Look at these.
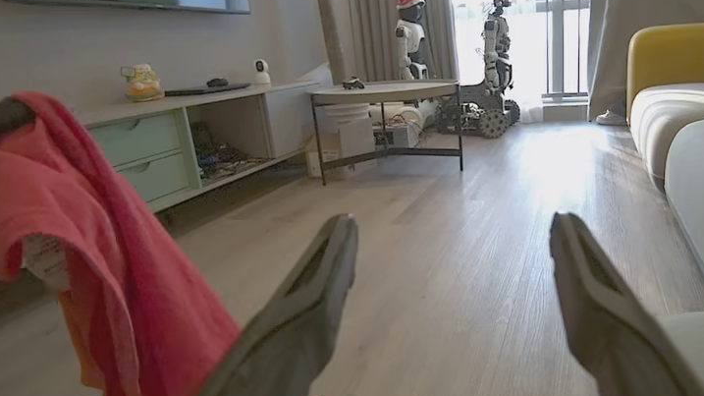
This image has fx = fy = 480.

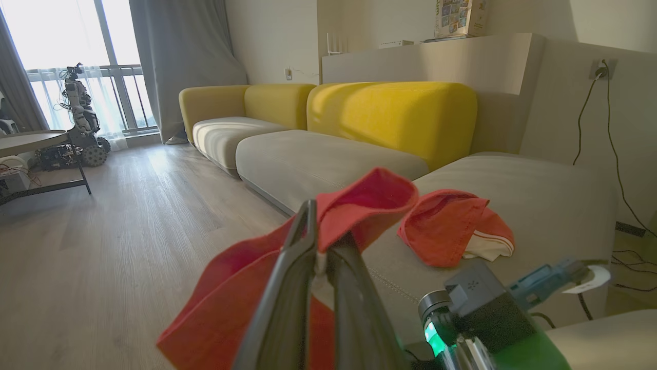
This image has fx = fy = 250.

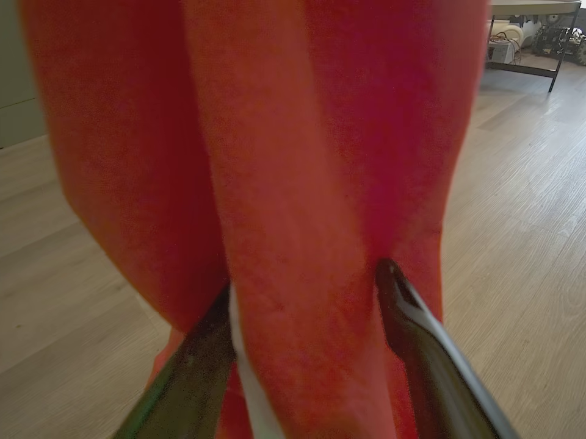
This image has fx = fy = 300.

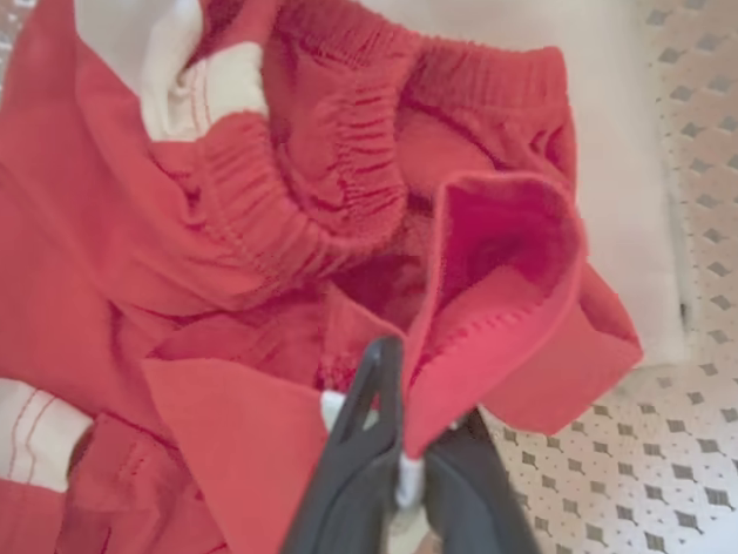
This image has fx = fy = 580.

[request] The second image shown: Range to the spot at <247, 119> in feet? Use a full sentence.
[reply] The range from the camera to the spot at <247, 119> is 7.5ft.
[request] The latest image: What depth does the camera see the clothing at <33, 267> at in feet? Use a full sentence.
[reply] The distance between the camera and the clothing at <33, 267> comes out to 0.5ft.
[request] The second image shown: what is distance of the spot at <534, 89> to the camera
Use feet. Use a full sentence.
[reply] Looking through the camera, the spot at <534, 89> is about 3.9ft away.
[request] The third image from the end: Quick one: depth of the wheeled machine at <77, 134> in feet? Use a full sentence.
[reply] The wheeled machine at <77, 134> sits 7.6ft from the camera.
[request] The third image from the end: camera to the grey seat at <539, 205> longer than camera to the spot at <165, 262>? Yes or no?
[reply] no
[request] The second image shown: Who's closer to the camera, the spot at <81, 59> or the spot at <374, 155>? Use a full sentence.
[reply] Of the spot at <81, 59> and the spot at <374, 155>, the camera is closer to the spot at <374, 155>.
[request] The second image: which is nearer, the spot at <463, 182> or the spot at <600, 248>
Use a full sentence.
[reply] Of the spot at <463, 182> and the spot at <600, 248>, the one in front from the camera's view is the spot at <600, 248>.
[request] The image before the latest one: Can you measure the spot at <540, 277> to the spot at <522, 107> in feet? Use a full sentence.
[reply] The estimated distance from the spot at <522, 107> to the spot at <540, 277> is 4.2ft.
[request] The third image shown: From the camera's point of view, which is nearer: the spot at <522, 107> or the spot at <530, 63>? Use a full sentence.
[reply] Between the spot at <530, 63> and the spot at <522, 107>, the nearer to the camera turns out to be the spot at <522, 107>.
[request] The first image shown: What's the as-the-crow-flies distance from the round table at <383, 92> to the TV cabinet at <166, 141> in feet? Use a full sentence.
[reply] Measured in 3D, the distance from the round table at <383, 92> to the TV cabinet at <166, 141> is 3.0ft.
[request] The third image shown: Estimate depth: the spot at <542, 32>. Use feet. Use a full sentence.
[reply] The depth of the spot at <542, 32> is 7.7ft.
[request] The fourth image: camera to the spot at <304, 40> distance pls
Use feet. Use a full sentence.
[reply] The distance from the camera to the spot at <304, 40> is 0.5ft.
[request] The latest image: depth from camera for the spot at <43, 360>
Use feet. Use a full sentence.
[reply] The range from the camera to the spot at <43, 360> is 0.5ft.
